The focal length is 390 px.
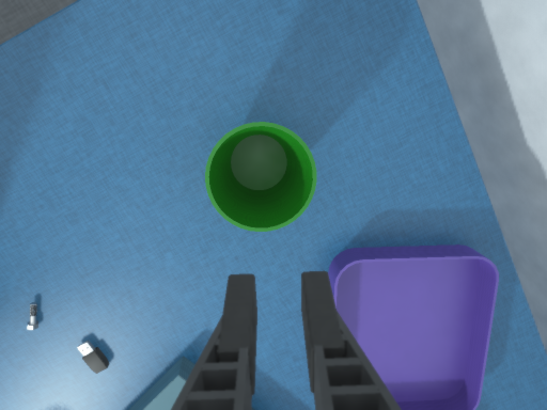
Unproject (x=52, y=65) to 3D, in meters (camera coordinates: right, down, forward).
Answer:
(-0.189, -0.119, 0.334)

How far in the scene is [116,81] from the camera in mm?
340

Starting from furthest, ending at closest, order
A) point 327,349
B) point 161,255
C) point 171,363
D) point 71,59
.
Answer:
point 171,363 → point 161,255 → point 71,59 → point 327,349

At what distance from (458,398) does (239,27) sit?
0.451 metres

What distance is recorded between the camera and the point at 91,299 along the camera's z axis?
0.391 meters

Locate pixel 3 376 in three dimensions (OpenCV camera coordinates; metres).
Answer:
(-0.282, 0.179, 0.408)

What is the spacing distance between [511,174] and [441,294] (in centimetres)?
19.1

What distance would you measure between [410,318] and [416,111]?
21.5 centimetres

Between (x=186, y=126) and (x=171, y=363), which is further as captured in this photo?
(x=171, y=363)

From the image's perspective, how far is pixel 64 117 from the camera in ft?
1.133

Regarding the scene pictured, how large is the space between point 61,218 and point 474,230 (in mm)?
406

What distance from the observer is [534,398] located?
0.456 metres

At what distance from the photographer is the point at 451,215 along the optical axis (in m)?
0.391

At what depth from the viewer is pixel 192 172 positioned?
1.196 feet

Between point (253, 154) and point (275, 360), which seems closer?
point (253, 154)

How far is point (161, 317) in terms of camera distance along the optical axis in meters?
0.401

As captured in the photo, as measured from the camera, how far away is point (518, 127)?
42.4 centimetres
